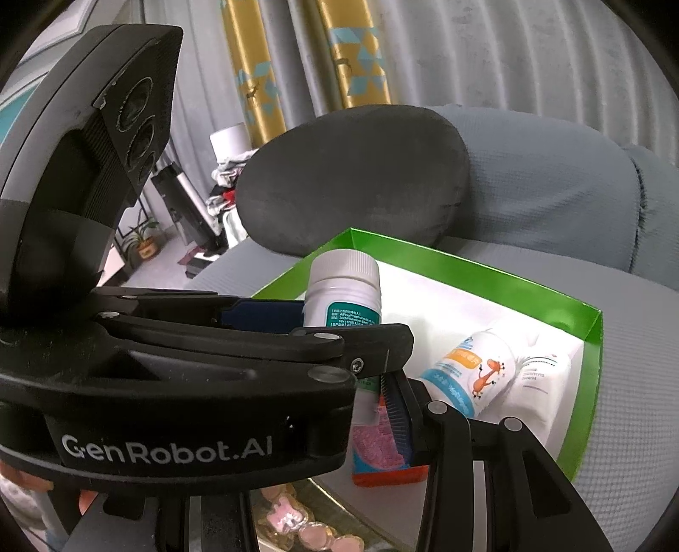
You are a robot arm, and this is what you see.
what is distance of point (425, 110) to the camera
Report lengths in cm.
Approximately 32.7cm
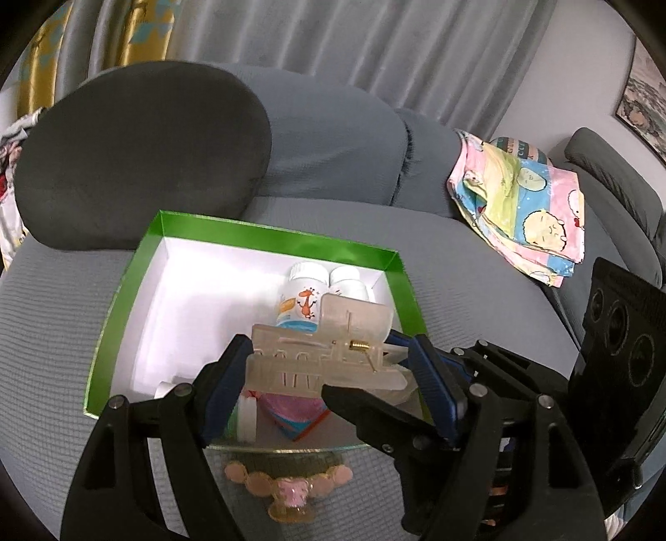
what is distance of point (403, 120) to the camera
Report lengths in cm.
Approximately 52.3cm
